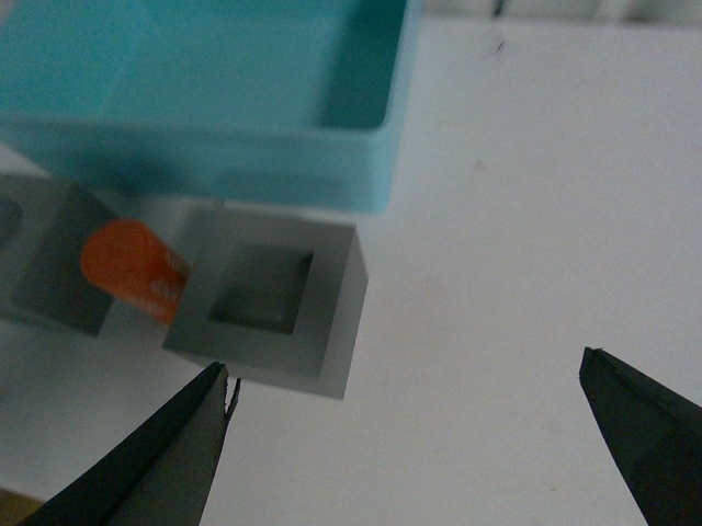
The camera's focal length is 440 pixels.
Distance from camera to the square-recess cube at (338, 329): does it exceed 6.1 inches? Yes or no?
yes
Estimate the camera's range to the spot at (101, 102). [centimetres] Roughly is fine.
I'd say 42 centimetres.
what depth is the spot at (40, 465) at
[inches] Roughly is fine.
Roughly 12 inches.
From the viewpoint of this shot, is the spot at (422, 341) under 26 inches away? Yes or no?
yes
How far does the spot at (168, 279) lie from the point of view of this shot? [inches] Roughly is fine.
Somewhere near 11 inches.
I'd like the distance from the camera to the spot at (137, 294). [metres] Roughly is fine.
Its depth is about 0.27 metres.
